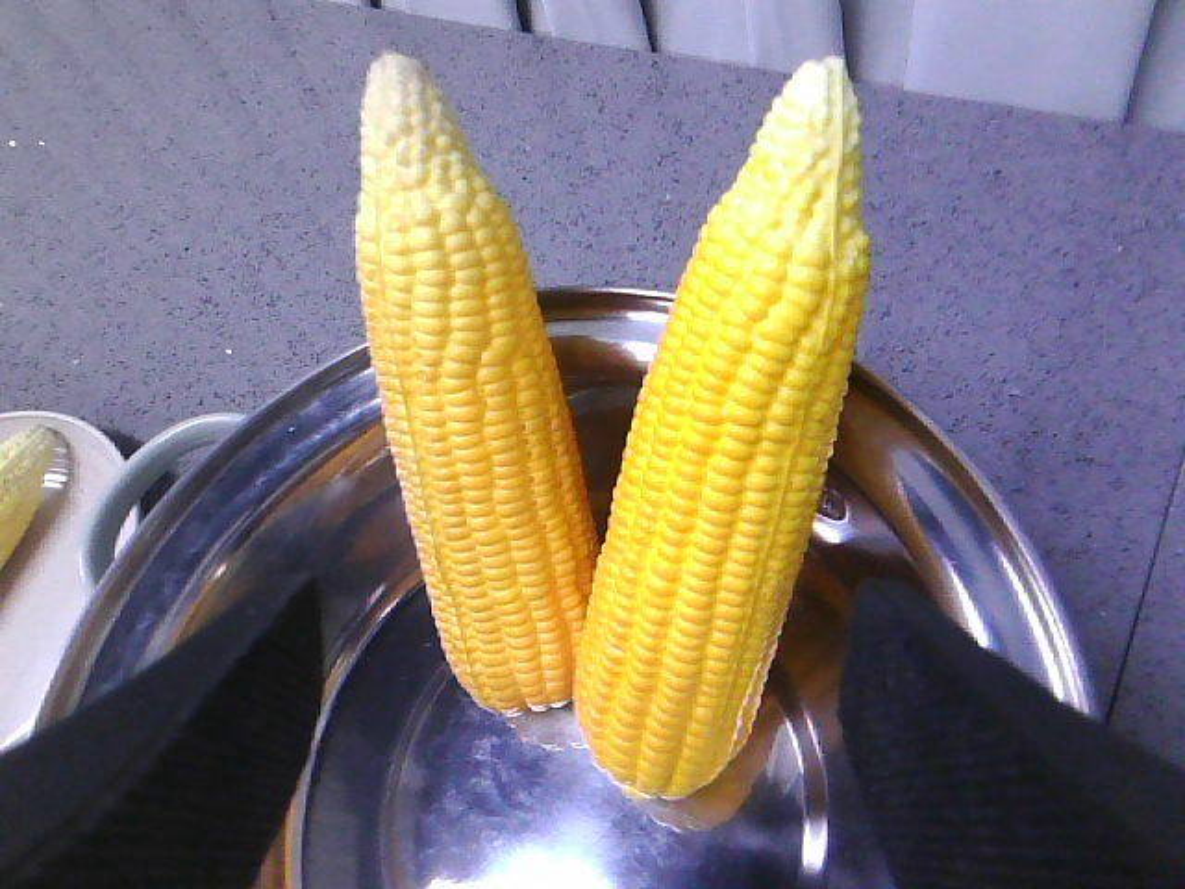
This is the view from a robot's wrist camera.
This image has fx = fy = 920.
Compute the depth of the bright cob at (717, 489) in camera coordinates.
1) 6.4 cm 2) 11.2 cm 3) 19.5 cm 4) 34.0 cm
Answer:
3
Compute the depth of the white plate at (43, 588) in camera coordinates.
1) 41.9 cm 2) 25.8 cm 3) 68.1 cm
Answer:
1
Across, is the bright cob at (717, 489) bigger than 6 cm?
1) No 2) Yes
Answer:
1
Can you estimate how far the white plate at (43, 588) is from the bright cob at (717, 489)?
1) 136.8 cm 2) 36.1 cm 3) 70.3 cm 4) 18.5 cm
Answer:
2
